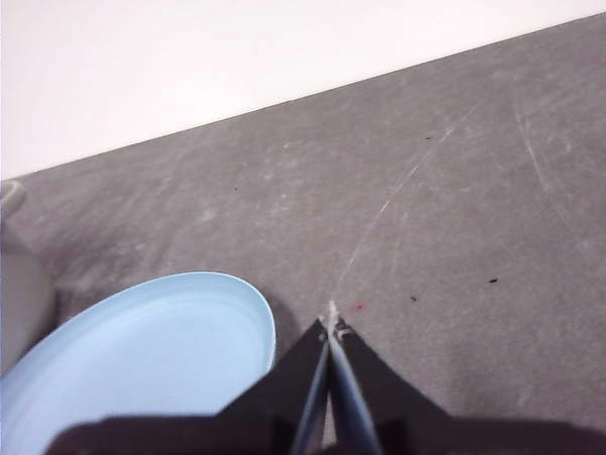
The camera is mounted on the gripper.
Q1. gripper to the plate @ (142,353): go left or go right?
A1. Left.

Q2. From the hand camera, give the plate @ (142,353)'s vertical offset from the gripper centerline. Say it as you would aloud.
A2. Twelve centimetres down.

